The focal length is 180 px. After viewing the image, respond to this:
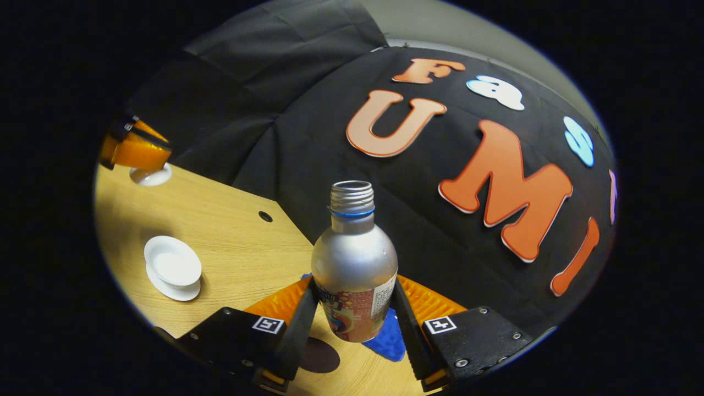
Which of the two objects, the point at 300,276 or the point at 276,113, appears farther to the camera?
the point at 276,113

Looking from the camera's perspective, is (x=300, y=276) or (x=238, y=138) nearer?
(x=300, y=276)

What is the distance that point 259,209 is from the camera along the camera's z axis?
1.780 feet

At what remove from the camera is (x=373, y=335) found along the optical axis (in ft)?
0.426

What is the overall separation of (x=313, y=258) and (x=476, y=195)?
41.7 centimetres

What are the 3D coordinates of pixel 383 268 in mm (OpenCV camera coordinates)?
(18, 44, 96)

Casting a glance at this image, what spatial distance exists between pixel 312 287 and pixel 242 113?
0.898 metres

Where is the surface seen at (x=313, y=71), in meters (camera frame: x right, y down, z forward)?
(-0.219, -0.814, 0.686)

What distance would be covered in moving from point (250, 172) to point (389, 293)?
866 mm

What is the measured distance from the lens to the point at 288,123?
2.397 ft

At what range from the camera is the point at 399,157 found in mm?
482

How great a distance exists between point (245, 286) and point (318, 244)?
0.253 metres

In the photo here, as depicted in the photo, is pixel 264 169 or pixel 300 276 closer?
pixel 300 276

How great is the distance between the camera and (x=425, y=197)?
0.427 metres

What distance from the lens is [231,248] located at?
297mm

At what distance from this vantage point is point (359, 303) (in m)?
0.095

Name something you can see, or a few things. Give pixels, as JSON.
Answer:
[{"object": "teacup", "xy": [172, 267]}, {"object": "upright water bottle", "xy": [354, 264]}]

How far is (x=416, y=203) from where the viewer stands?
43.6 cm
